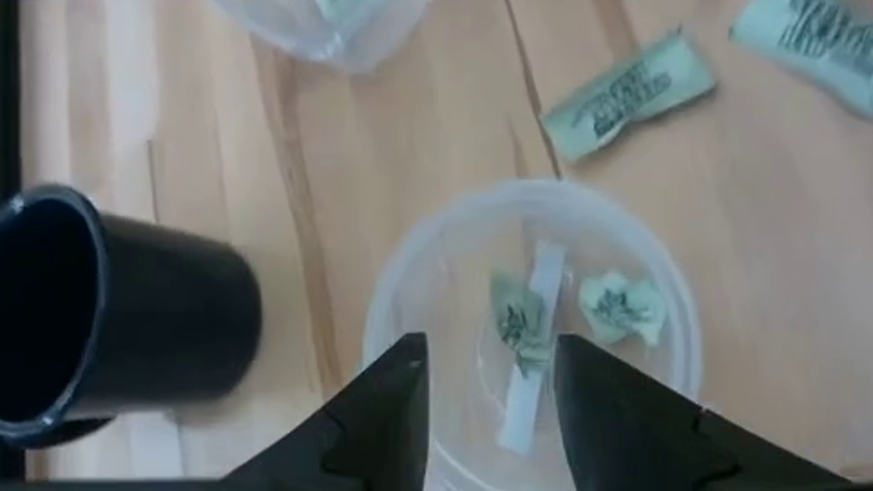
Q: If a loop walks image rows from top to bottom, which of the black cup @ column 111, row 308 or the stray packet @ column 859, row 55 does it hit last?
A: the black cup
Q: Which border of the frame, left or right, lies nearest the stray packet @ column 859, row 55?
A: right
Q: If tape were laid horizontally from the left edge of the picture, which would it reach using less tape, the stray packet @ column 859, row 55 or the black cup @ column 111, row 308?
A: the black cup
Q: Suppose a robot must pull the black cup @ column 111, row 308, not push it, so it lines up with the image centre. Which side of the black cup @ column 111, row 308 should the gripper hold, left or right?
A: right
